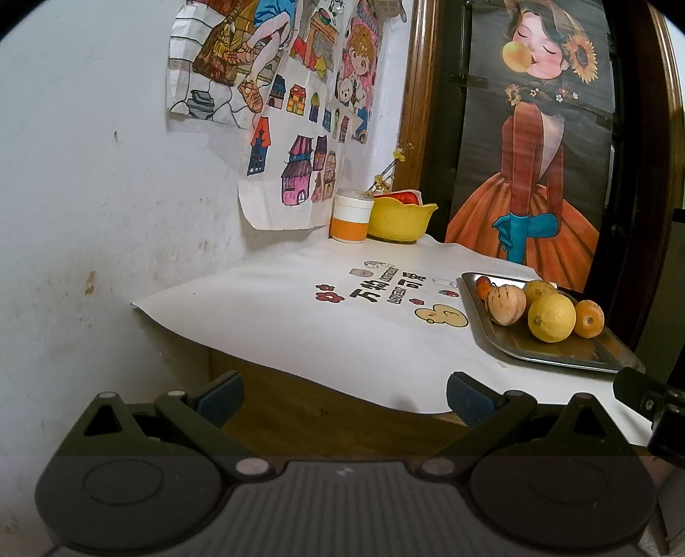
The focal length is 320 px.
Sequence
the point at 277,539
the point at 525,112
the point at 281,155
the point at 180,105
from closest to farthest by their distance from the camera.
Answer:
the point at 277,539 < the point at 180,105 < the point at 281,155 < the point at 525,112

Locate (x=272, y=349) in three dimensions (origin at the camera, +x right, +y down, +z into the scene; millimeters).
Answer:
(-52, 38, 223)

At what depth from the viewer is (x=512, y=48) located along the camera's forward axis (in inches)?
30.25

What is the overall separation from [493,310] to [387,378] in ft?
0.591

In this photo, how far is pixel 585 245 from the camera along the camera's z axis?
915mm

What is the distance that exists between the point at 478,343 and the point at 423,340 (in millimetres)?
57

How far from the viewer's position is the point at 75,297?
0.186 m

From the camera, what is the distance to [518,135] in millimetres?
878

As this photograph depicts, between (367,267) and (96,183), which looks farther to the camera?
(367,267)

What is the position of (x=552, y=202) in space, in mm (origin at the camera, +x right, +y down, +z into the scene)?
(732, -330, 912)

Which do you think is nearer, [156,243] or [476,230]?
[156,243]

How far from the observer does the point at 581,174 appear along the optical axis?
84.3cm

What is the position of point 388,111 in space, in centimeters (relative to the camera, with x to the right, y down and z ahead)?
(12.6, -53.3, 80.0)

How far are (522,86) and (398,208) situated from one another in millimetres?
769

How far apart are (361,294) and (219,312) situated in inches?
6.54

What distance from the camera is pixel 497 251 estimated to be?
1028 millimetres

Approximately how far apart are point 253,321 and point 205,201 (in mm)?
154

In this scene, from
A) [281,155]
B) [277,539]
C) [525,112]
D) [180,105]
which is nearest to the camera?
[277,539]

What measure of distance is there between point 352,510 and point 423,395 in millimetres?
160

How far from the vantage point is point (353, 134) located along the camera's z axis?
660 mm

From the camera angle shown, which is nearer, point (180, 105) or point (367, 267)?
point (180, 105)

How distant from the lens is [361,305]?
33.4cm

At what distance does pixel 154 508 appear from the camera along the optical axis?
0.132ft
